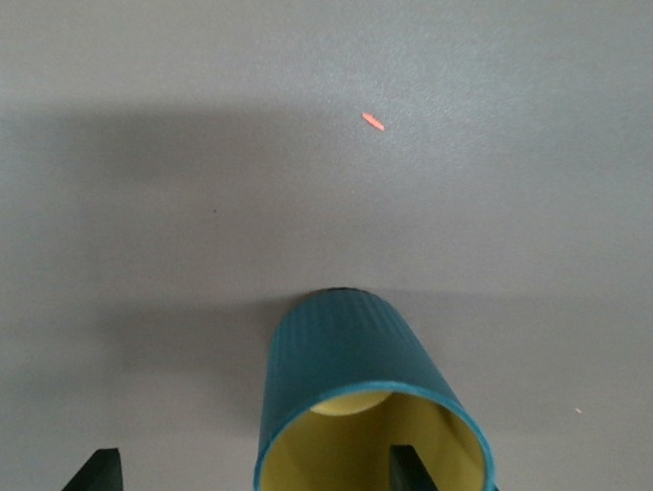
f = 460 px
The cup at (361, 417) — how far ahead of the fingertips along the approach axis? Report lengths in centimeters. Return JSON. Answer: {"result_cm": 7.9}
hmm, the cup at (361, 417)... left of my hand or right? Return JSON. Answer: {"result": "right"}
